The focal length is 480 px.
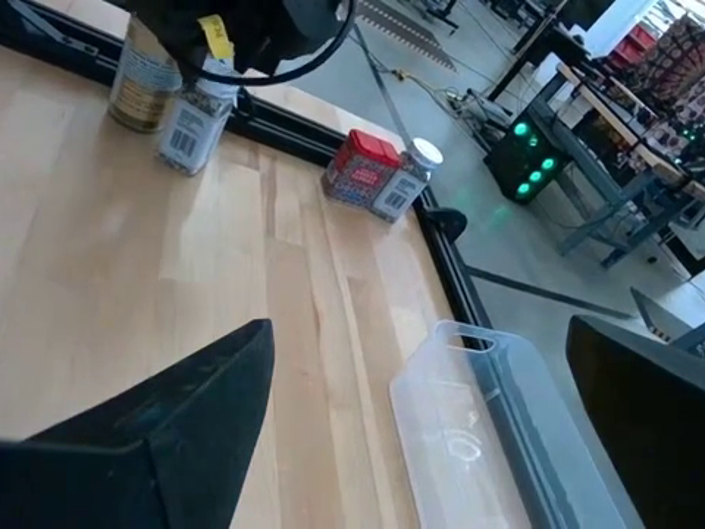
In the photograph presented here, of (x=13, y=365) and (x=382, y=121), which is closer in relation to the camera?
(x=13, y=365)

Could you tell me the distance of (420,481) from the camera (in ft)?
1.270

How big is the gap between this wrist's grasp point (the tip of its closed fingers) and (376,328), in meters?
0.377

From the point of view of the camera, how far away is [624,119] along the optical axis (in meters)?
3.097

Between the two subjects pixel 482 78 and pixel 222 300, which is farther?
pixel 482 78

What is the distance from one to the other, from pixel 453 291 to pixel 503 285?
6.769 ft

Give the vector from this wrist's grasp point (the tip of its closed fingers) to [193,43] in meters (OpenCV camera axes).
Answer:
(-0.124, -0.172, 0.225)

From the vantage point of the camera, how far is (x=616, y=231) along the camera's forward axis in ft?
11.807

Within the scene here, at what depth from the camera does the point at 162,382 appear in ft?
0.250

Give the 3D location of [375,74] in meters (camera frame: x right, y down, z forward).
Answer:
(0.178, -1.460, 3.677)

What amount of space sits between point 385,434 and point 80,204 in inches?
12.36

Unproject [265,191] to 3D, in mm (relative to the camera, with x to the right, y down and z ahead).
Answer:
(-97, -81, 537)

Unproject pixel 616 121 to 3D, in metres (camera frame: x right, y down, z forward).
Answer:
(1.723, -0.935, 3.050)

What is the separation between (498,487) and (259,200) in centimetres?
36.9

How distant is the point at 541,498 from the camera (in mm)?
415

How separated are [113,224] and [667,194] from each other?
3901 millimetres

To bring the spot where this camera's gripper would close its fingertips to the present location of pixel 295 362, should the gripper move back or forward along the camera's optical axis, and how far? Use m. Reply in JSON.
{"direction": "forward", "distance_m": 0.295}

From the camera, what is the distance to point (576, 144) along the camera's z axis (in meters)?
3.306

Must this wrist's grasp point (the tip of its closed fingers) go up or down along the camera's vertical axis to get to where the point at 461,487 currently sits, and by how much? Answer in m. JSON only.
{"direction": "down", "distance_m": 0.172}

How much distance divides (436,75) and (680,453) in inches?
193.01

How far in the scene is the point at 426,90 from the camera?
13.561ft

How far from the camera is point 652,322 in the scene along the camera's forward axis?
10.993 feet

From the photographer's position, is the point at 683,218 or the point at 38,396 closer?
the point at 38,396

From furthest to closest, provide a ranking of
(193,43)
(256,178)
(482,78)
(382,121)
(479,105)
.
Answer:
(482,78) → (479,105) → (382,121) → (256,178) → (193,43)

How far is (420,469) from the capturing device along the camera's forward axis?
1.294 ft

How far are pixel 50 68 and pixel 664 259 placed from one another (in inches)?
210.20

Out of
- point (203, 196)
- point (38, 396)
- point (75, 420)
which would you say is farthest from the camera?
point (203, 196)
